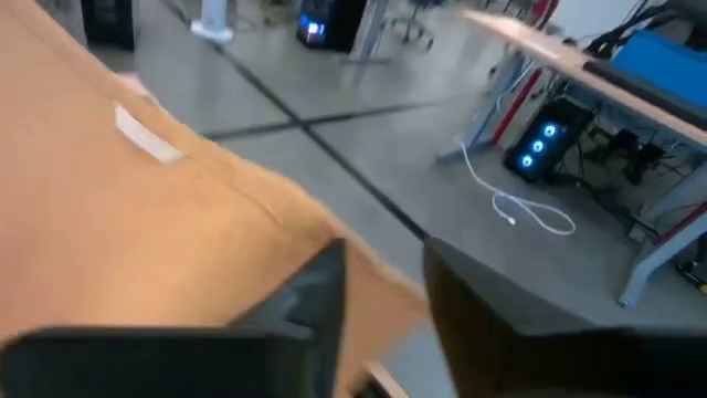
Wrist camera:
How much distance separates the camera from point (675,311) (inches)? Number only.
74.1
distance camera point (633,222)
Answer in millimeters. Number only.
2478
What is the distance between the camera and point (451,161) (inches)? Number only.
91.7
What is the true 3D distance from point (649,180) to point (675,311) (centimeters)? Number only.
165.5
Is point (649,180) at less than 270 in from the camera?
yes
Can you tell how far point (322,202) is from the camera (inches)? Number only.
64.7
